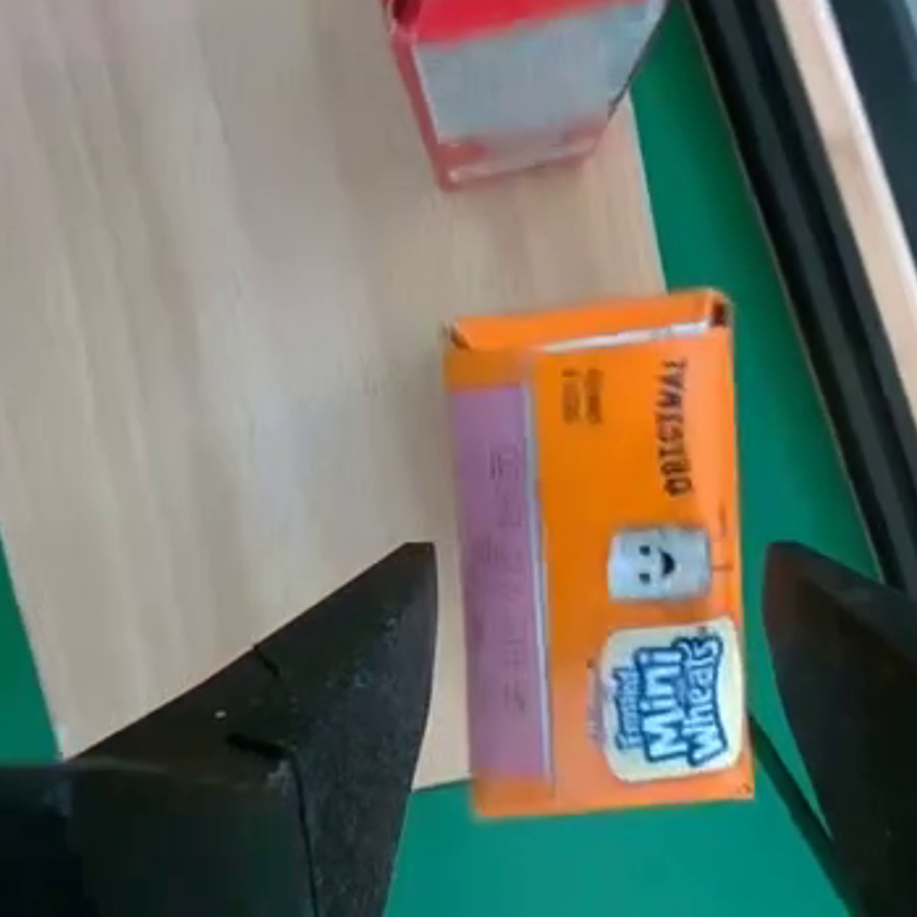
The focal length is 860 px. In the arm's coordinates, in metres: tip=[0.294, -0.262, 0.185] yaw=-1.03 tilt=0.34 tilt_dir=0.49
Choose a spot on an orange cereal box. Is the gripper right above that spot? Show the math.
Orange cereal box: at (601, 551)
Spot straight below the gripper: (620, 583)
Gap right in the picture ≈ -0.003 m
Gap up in the picture ≈ 0.004 m
Picture right, in the arm's axes = (cos(yaw), sin(yaw)) = (cos(-1.03), sin(-1.03)) = (0.515, -0.857)
Picture up, in the arm's axes = (-sin(yaw), cos(yaw)) = (0.857, 0.515)
Move = gap right * picture right + gap up * picture up = -0.003 * (0.515, -0.857) + 0.004 * (0.857, 0.515) = (0.002, 0.005) m
New position = tip + move = (0.294, -0.262) + (0.002, 0.005) = (0.296, -0.257) m
Distance to move = sqrt(0.002^2 + 0.005^2) = 0.005 m
Lined up (within 0.02 m)? 0.005 < 0.02, so yes
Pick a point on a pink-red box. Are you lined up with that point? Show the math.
Pink-red box: at (512, 72)
Spot straight below the gripper: (620, 583)
Gap right in the picture ≈ -0.015 m
Gap up in the picture ≈ 0.076 m
Picture right, in the arm's axes = (cos(yaw), sin(yaw)) = (cos(-1.03), sin(-1.03)) = (0.515, -0.857)
Picture up, in the arm's axes = (-sin(yaw), cos(yaw)) = (0.857, 0.515)
Move = gap right * picture right + gap up * picture up = -0.015 * (0.515, -0.857) + 0.076 * (0.857, 0.515) = (0.057, 0.052) m
New position = tip + move = (0.294, -0.262) + (0.057, 0.052) = (0.351, -0.210) m
Distance to move = sqrt(0.057^2 + 0.052^2) = 0.077 m
Lined up (within 0.02 m)? 0.077 >= 0.02, so no
